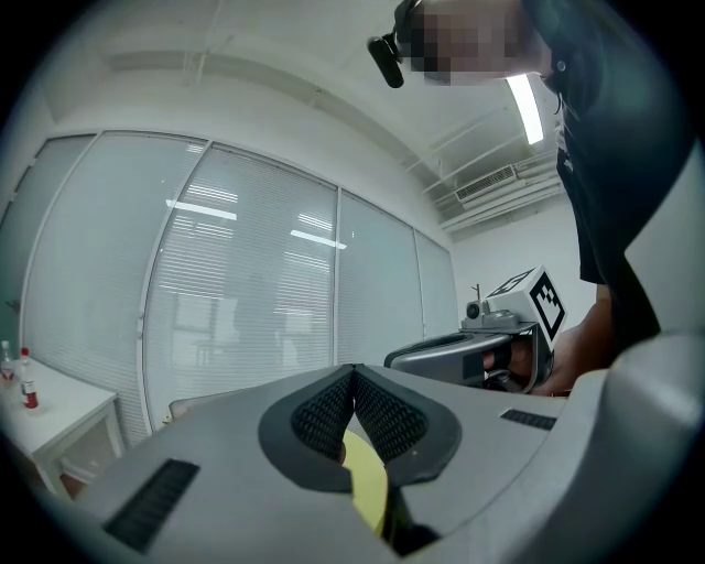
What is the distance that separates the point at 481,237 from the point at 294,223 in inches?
114.25

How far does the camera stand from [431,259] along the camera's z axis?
2079 mm

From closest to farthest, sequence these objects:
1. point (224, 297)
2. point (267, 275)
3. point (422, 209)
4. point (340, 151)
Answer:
point (224, 297) → point (267, 275) → point (340, 151) → point (422, 209)

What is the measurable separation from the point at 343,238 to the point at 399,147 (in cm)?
191.1

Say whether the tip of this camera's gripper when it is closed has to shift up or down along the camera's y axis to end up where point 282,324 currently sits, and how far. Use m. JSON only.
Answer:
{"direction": "down", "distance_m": 0.180}

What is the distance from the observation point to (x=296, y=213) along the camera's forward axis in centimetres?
108.6

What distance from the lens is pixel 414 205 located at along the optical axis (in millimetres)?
2150

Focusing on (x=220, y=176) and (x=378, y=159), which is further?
(x=378, y=159)

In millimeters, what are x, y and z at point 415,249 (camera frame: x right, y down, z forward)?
(737, -406, 1884)

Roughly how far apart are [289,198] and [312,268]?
539 millimetres

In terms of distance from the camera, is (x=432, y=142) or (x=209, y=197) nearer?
(x=209, y=197)

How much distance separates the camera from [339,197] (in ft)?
4.38

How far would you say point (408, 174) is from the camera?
2303 mm

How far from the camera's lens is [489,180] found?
1716mm

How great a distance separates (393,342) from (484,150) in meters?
2.91

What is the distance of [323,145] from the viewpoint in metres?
1.37

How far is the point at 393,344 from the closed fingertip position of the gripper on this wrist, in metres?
1.39

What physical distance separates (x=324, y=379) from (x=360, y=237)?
1388 millimetres

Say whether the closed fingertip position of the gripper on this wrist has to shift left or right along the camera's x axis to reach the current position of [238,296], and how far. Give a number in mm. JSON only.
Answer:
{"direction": "left", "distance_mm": 624}

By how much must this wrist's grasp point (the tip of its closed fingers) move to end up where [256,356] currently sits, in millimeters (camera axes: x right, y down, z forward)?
(-529, 336, 668)

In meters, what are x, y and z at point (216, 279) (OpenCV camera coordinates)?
(-0.724, -0.024, 0.736)

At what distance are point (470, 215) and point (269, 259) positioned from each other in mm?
2787

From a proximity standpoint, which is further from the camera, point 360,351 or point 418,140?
point 418,140

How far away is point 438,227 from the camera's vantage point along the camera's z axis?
8.179ft

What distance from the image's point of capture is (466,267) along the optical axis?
2.47 metres

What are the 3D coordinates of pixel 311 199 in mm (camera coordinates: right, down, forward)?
(-325, -644, 1179)

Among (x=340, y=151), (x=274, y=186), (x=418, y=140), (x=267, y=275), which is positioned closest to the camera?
(x=267, y=275)
